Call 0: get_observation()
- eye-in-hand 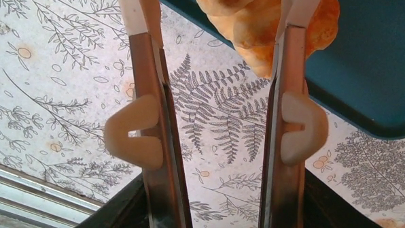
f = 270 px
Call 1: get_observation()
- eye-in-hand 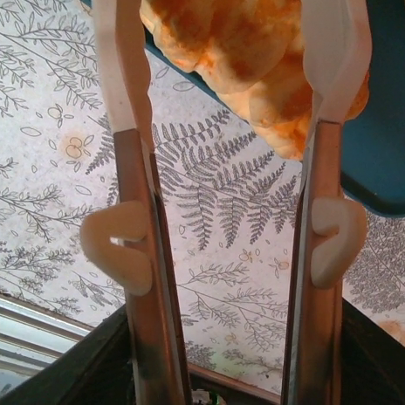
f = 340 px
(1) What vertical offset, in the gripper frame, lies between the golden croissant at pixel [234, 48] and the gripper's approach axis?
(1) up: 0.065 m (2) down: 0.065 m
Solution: (1) up: 0.065 m
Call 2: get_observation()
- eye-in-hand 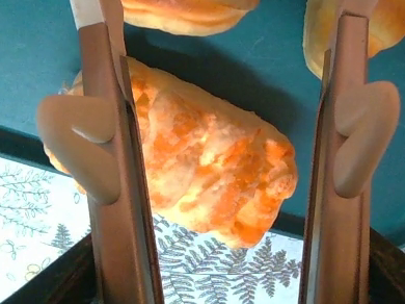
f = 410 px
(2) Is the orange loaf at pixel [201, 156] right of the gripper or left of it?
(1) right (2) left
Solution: (2) left
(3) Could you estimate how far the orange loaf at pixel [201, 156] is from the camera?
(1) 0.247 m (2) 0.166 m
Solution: (2) 0.166 m
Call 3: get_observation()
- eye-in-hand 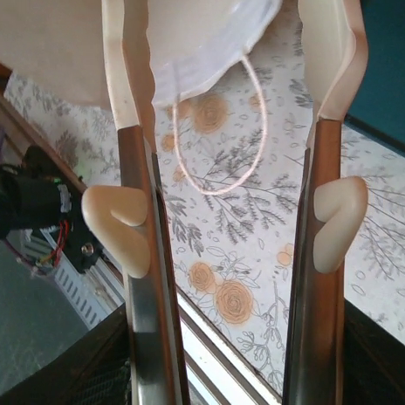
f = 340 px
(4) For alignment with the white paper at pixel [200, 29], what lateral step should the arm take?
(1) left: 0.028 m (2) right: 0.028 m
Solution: (1) left: 0.028 m
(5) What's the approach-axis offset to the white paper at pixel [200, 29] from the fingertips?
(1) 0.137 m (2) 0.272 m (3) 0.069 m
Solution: (2) 0.272 m
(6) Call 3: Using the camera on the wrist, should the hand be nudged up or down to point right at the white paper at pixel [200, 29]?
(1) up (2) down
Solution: (1) up
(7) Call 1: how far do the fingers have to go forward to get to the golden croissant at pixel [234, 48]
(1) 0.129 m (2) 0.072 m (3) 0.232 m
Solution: (2) 0.072 m
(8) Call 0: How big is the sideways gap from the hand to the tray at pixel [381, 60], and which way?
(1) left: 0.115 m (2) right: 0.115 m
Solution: (2) right: 0.115 m
